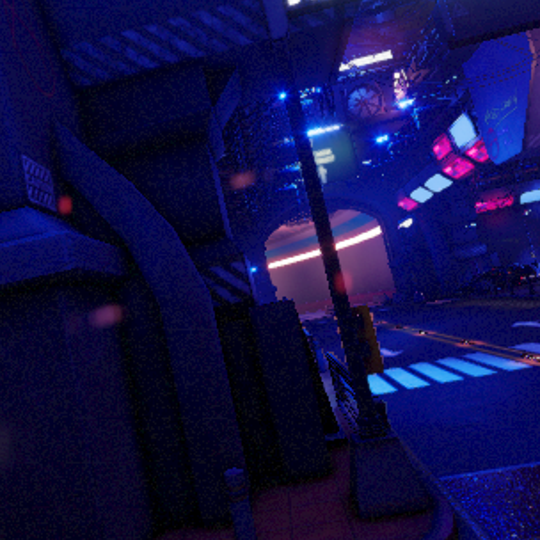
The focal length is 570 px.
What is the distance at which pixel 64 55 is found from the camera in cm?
934

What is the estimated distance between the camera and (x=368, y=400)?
764 centimetres

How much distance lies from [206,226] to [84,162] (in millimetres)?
2827

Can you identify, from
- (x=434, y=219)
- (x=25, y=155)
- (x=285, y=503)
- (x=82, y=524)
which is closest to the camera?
(x=82, y=524)

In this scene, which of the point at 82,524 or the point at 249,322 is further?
the point at 249,322

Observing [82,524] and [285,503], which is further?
[285,503]

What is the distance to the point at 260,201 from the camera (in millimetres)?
49524

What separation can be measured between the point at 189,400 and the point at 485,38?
248 inches

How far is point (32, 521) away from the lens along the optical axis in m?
5.91

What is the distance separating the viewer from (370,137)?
193ft

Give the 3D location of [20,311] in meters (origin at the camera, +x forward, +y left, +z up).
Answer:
(6.01, 2.80, -0.46)

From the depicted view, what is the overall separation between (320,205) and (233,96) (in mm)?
4893

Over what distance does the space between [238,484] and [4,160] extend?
15.2 ft

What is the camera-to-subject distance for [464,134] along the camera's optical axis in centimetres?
3604

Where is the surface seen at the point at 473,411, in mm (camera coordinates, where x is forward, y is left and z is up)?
(12252, -3893, -2756)

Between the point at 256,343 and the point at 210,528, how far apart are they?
9.05 ft

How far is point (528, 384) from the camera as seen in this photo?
45.2 feet

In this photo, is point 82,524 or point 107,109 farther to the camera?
point 107,109

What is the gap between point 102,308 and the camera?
7.37m

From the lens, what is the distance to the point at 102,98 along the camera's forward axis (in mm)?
9891

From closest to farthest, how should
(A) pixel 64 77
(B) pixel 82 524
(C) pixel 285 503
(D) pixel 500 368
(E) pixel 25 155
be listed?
(B) pixel 82 524, (E) pixel 25 155, (C) pixel 285 503, (A) pixel 64 77, (D) pixel 500 368

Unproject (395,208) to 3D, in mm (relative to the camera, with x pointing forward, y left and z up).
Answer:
(58611, -11824, 6274)

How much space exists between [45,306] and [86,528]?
2.37 meters
